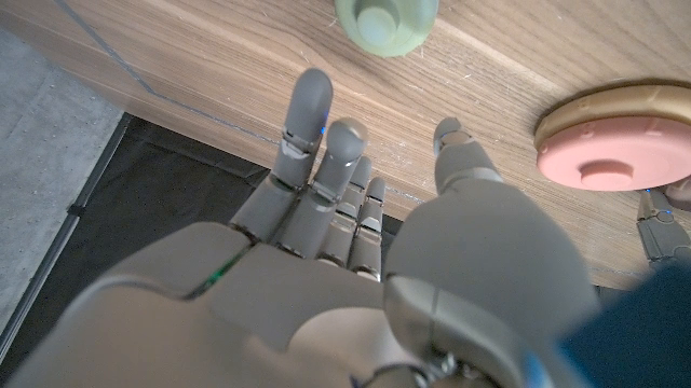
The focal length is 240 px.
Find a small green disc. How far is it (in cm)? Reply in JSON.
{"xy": [385, 23], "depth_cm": 14.1}
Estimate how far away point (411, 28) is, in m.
0.145
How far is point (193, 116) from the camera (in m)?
0.495
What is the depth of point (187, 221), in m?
0.656
